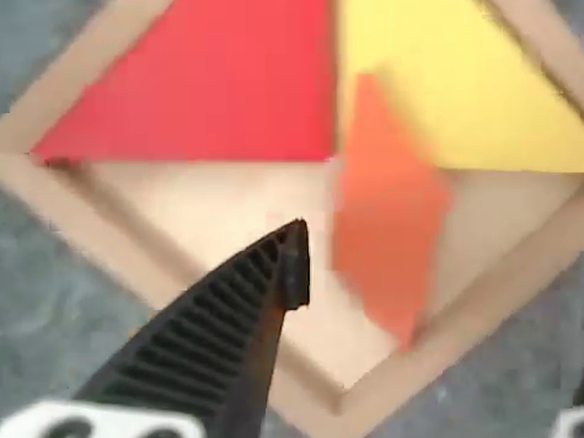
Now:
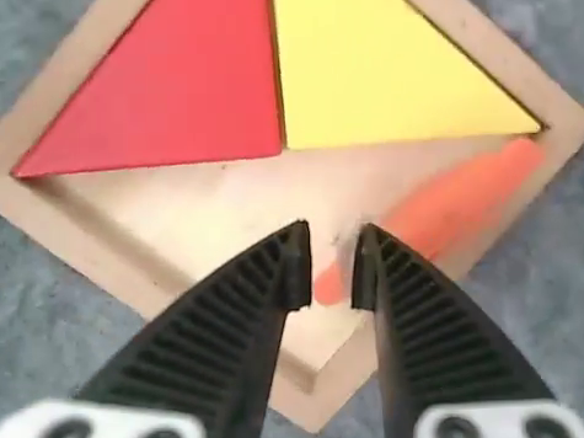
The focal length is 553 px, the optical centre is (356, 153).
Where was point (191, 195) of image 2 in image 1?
[227, 196]
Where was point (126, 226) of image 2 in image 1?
[154, 224]
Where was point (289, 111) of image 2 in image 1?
[343, 116]
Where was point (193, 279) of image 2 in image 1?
hidden
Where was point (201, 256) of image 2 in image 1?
hidden
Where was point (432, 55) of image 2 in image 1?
[507, 66]
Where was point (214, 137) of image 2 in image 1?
[259, 138]
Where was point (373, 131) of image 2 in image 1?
[433, 144]
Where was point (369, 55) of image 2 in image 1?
[437, 61]
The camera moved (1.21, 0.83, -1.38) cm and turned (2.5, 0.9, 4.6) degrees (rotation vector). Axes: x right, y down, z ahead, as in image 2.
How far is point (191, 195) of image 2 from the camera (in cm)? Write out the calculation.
Same point in image 1: (227, 196)
Lens distortion: small
Corrected for the turn = (227, 196) rotated by (-2.5, -0.9, -4.6) degrees = (222, 231)
Shift in y = 231 - 195 = 36 px
Pixels from centre = 231 - 153 = 78 px
Depth = (focal length × move down - pixels from centre × move ahead) / shift = (553 × 0.83 - 78 × (-1.38)) / 36 = (458.99 - (-107.64)) / 36 = 566.63 / 36 = 15.7 cm
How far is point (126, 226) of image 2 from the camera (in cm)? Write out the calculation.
Same point in image 1: (154, 224)
Lens distortion: small
Corrected for the turn = (154, 224) rotated by (-2.5, -0.9, -4.6) degrees = (150, 266)
Shift in y = 266 - 226 = 40 px
Pixels from centre = 266 - 153 = 113 px
Depth = (focal length × move down - pixels from centre × move ahead) / shift = (553 × 0.83 - 113 × (-1.38)) / 40 = (458.99 - (-155.94)) / 40 = 614.93 / 40 = 15.4 cm
